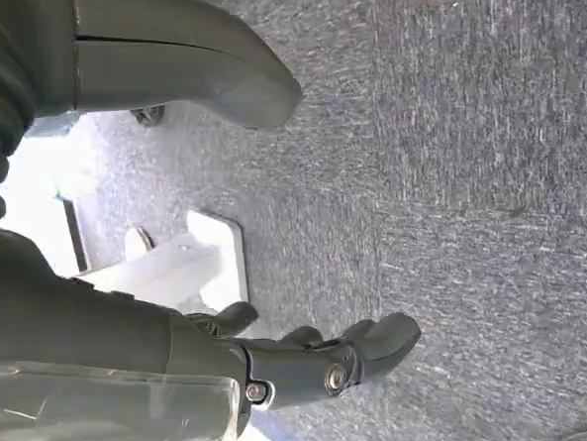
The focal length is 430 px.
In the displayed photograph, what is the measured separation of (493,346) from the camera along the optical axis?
2.189 ft

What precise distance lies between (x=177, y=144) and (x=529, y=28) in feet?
3.595

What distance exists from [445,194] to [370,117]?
0.199 m

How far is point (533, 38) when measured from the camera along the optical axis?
536 millimetres

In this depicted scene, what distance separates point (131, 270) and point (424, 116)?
0.905m

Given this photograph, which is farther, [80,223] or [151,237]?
[80,223]

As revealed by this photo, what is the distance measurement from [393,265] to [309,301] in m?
0.291

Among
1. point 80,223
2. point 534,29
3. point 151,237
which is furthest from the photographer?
point 80,223

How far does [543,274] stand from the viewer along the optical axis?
1.919ft

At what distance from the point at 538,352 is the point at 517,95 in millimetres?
368

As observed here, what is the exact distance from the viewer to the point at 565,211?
0.548 metres

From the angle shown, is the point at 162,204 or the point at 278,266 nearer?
the point at 278,266

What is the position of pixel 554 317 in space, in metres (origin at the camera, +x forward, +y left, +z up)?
(0.587, -0.366, -0.136)

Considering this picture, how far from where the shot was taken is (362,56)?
753 millimetres

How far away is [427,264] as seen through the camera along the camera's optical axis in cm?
73.4

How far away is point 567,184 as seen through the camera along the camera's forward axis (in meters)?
0.540

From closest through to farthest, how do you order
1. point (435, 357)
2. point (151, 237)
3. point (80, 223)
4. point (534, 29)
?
point (534, 29), point (435, 357), point (151, 237), point (80, 223)

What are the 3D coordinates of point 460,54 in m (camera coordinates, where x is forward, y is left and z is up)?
(0.615, -0.242, 0.241)

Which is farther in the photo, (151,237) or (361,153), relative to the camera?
(151,237)

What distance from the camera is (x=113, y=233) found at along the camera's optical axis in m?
2.156

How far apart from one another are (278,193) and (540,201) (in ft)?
1.958

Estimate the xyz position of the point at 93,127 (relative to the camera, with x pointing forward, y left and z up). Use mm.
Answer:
(1986, 921, 429)

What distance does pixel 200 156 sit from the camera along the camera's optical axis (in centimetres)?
129.4
